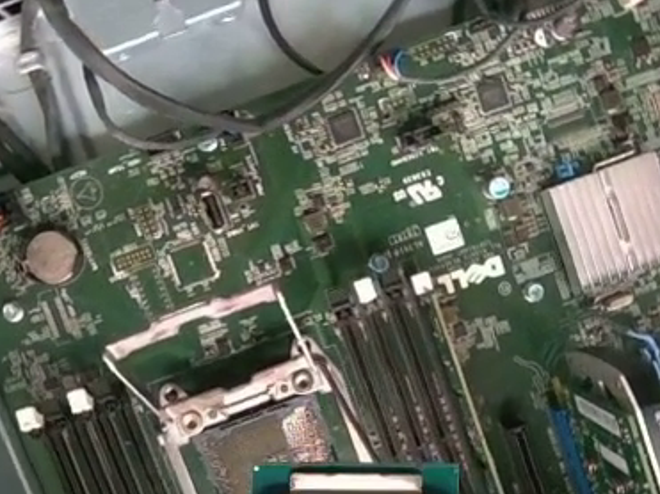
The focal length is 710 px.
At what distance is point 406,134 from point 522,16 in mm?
61

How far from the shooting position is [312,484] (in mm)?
147

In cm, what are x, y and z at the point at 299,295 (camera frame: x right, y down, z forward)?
(-1.2, 2.0, 27.9)

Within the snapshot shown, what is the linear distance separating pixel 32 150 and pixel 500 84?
0.190 m

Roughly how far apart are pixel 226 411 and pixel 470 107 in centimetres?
15.3

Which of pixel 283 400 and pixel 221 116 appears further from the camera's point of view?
pixel 283 400

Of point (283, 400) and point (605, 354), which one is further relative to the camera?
point (283, 400)

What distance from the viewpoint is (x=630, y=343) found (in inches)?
10.97

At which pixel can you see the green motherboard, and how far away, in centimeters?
[459, 208], 28.1 centimeters

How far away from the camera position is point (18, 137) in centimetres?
28.5

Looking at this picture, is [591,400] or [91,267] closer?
[591,400]

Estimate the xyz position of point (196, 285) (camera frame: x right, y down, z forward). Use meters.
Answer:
(-0.053, 0.015, 0.277)

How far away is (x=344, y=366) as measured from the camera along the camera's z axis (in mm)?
279

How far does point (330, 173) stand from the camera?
0.279 meters

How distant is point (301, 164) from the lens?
27.8 cm

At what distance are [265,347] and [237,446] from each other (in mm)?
41

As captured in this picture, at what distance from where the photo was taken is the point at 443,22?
292 millimetres

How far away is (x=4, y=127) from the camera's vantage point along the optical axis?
0.281 meters
